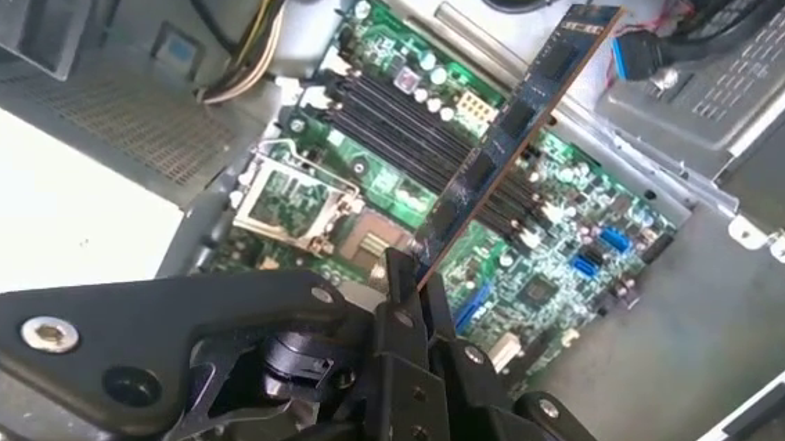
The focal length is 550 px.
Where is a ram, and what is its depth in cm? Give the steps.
Location: (511, 136)
Edge pixels: (417, 254), (600, 6)
Apparent size = √((600 − 417)² + (254 − 6)²) = 308 px
Real size ≈ 7.7 cm
Depth = focal length × real size / apparent size = 550 × 7.7 / 308 = 13.8 cm
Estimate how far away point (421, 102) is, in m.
0.309
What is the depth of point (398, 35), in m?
0.298
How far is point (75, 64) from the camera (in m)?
0.178
